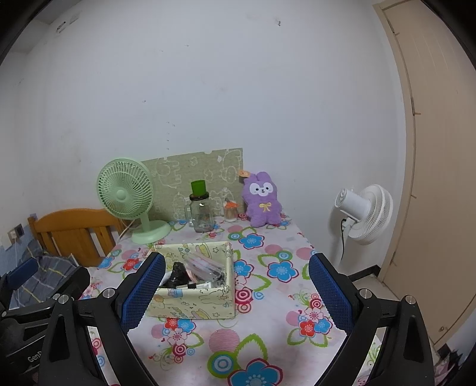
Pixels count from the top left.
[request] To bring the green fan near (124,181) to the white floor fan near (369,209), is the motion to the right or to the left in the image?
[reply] right
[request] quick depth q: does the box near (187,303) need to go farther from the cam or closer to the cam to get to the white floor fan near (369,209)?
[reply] farther
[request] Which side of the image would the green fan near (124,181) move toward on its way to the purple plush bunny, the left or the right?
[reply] right
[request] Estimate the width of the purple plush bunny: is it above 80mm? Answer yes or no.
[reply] Yes.
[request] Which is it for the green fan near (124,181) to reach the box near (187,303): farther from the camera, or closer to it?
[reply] closer
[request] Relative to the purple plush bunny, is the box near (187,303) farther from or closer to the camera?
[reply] closer
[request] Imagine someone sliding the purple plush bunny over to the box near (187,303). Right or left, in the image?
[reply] left
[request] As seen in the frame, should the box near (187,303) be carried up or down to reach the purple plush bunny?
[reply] up
